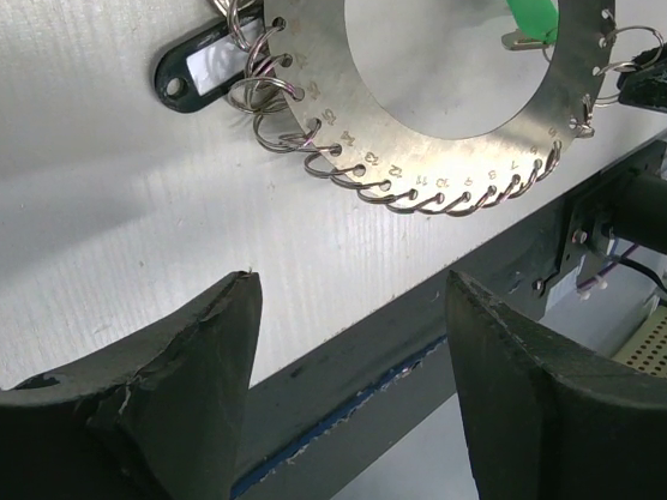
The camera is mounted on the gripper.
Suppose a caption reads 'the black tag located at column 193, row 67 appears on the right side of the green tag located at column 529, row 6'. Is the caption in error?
yes
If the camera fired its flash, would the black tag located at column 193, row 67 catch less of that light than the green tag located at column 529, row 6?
no
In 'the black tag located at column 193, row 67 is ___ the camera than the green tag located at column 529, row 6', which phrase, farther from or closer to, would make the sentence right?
closer to
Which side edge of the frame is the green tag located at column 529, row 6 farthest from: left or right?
left
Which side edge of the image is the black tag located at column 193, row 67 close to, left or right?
left
